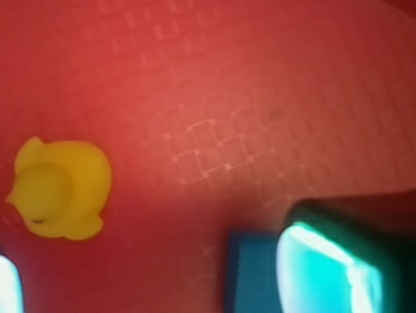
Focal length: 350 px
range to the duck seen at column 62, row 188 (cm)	10
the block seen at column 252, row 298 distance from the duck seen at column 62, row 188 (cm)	7
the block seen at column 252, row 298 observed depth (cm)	11
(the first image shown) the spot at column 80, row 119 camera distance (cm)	12
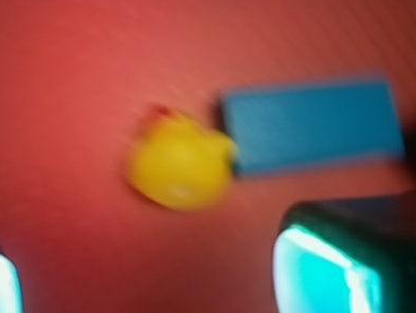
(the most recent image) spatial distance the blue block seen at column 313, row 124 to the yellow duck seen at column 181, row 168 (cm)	5
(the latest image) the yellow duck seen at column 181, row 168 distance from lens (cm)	12
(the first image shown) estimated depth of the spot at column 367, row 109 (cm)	14
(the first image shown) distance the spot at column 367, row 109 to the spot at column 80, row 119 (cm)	10
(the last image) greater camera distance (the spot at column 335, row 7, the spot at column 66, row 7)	spot at column 335, row 7
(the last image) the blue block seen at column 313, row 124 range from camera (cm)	13
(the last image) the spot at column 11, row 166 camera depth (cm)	12
